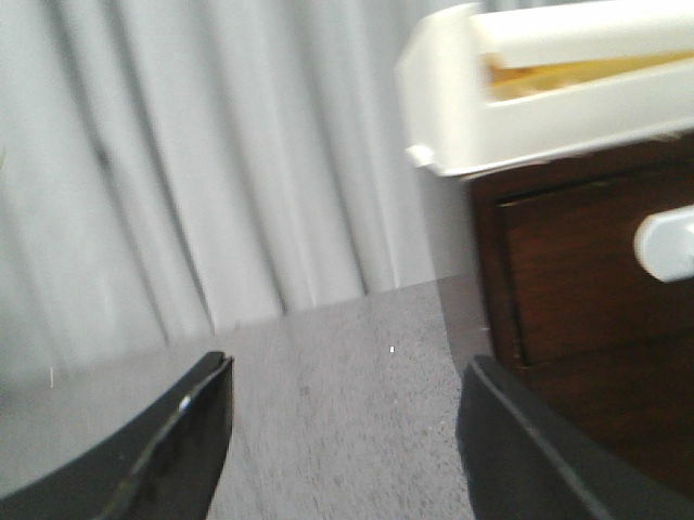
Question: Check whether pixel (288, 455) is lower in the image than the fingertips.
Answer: Yes.

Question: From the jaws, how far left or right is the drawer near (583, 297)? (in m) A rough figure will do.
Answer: About 0.11 metres to the right.

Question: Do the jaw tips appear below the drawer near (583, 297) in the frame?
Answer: Yes.

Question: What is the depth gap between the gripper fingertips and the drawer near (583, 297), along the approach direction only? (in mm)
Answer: Roughly 120 millimetres.

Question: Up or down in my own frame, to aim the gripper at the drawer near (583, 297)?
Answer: Move down.

